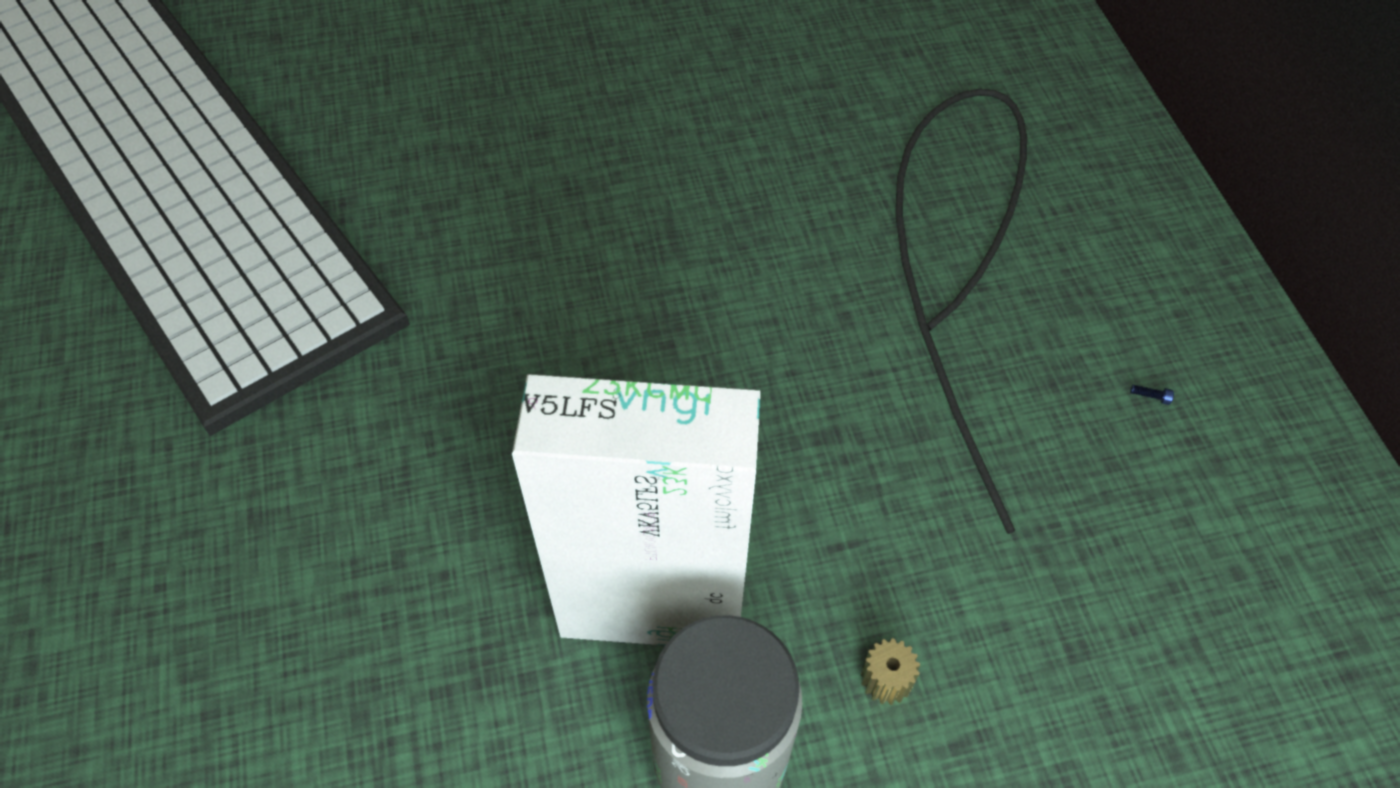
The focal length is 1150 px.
<question>Say the depth of the bolt at pixel (x=1153, y=393). In centimeters, please.</question>
<answer>66.8</answer>
<question>Tell me the distance between the camera and the box at pixel (x=638, y=501). In centimeters, please.</question>
<answer>45.4</answer>
<question>Tell me how far into the scene the keyboard at pixel (x=187, y=204) sits, measured from the camera. In centimeters, please.</question>
<answer>72.6</answer>
<question>Work out how far the surface at (x=1165, y=704) is from the camera's viewpoint. In centimeters, please.</question>
<answer>57.6</answer>
<question>Estimate the camera's range to the gear at pixel (x=890, y=671). In centimeters, please.</question>
<answer>56.1</answer>
<question>depth of the surface at (x=228, y=406)
In centimeters, please.</question>
<answer>65.0</answer>
<question>Camera-to-surface at (x=88, y=221) range in centimeters?</question>
<answer>72.2</answer>
